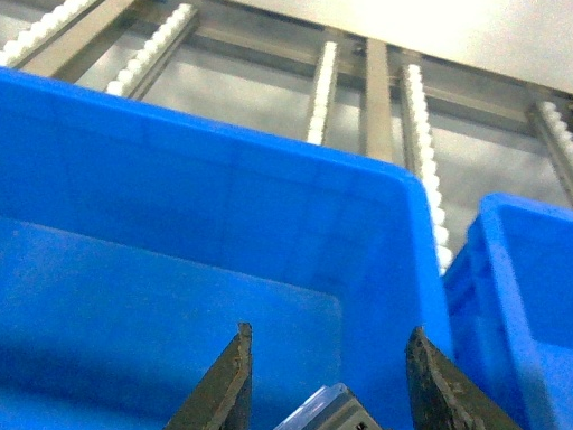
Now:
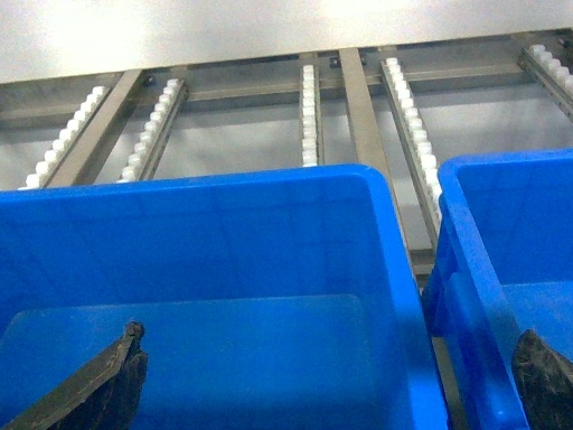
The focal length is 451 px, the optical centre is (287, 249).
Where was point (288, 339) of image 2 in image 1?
[258, 326]
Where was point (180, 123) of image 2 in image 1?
[179, 55]
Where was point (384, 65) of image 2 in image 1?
[405, 70]
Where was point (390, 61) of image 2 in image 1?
[412, 67]
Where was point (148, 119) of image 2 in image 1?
[149, 38]
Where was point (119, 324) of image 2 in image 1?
[70, 255]
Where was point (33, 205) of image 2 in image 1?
[13, 89]
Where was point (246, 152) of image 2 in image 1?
[238, 109]
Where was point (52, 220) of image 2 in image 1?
[30, 114]
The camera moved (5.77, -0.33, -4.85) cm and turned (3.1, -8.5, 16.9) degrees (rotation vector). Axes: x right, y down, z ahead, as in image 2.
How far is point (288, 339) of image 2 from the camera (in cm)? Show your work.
Same point in image 1: (258, 326)
Lens distortion: small
Without the rotation = (258, 326) rotated by (-3.1, 8.5, -16.9) degrees = (352, 347)
Shift in x = 352 − 288 = 64 px
Pixels from centre = 352 − 287 = 65 px
Depth = (focal length × move right − pixels from centre × move ahead) ÷ shift = (451 × 5.77 − 65 × (-4.85)) ÷ 64 = (2602.27 − (-315.25)) ÷ 64 = 2917.52 ÷ 64 = 45.6 cm
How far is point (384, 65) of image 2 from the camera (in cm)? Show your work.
Same point in image 1: (405, 70)
Lens distortion: small
Without the rotation = (405, 70) rotated by (-3.1, 8.5, -16.9) degrees = (419, 54)
Shift in x = 419 − 384 = 35 px
Pixels from centre = 419 − 287 = 132 px
Depth = (focal length × move right − pixels from centre × move ahead) ÷ shift = (451 × 5.77 − 132 × (-4.85)) ÷ 35 = (2602.27 − (-640.2)) ÷ 35 = 3242.47 ÷ 35 = 92.6 cm
